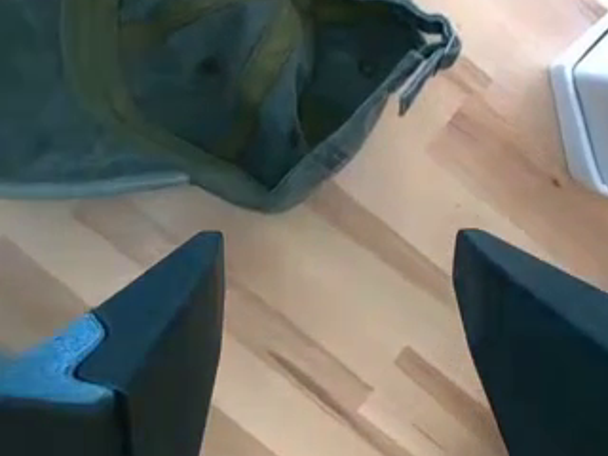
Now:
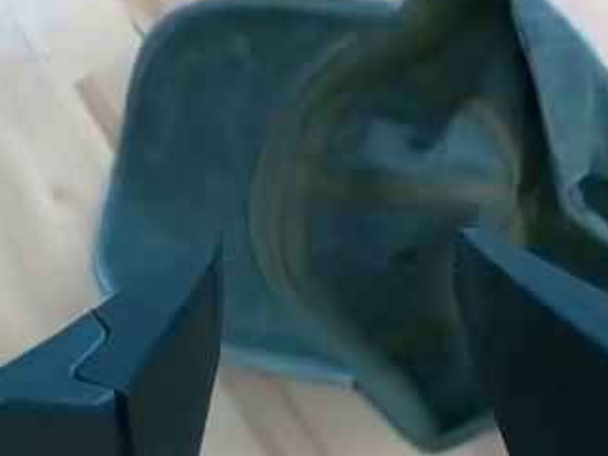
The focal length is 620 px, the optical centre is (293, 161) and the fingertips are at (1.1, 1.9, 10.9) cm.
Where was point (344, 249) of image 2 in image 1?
[159, 81]
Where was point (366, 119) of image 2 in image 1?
out of view
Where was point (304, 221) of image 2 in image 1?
[120, 69]
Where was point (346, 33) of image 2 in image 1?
out of view
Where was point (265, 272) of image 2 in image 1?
[97, 121]
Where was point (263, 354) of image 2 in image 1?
[106, 181]
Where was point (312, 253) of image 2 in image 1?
[134, 94]
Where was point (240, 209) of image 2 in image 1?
[57, 76]
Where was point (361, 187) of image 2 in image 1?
[155, 22]
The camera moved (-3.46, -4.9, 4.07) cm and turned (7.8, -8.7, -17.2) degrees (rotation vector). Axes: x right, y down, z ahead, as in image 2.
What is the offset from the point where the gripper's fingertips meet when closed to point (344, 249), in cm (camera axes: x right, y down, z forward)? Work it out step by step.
Match in image 1: (159, 81)
Lens distortion: small
With the camera's turn undone = (159, 81) rotated by (-7.8, 8.7, 17.2) degrees = (271, 144)
Disparity in y = 144 − 249 = -105 px
Pixels from centre = 144 − 161 = -17 px
Depth = (focal length × move down − pixels from centre × move ahead) ÷ disparity = (620 × (-4.9) − (-17) × 4.07) ÷ (-105) = (-3038 − (-69.19)) ÷ (-105) = -2968.81 ÷ (-105) = 28.3 cm
Right of the camera = (x − centre x) × depth ÷ focal length = (344 − 293) × 28.3 ÷ 620 = 2.3 cm
Down from the camera = (y − centre y) × depth ÷ focal length = (249 − 161) × 28.3 ÷ 620 = 4.0 cm
Offset = (right, down, depth) − fingertips = (2.3, 4.0, 28.3) − (1.1, 1.9, 10.9) = (1.2, 2.1, 17.4) cm
Between the fingers? no
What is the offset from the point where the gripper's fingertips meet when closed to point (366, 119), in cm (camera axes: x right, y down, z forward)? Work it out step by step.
Match in image 1: out of view, so can't triangulate
Estimated depth ≈ 29.2 cm
Right of the camera = (x − centre x) × depth ÷ focal length = (366 − 293) × 29.2 ÷ 620 = 3.4 cm
Down from the camera = (y − centre y) × depth ÷ focal length = (119 − 161) × 29.2 ÷ 620 = -2.0 cm
Offset = (right, down, depth) − fingertips = (3.4, -2.0, 29.2) − (1.1, 1.9, 10.9) = (2.3, -3.9, 18.3) cm
Between the fingers? no
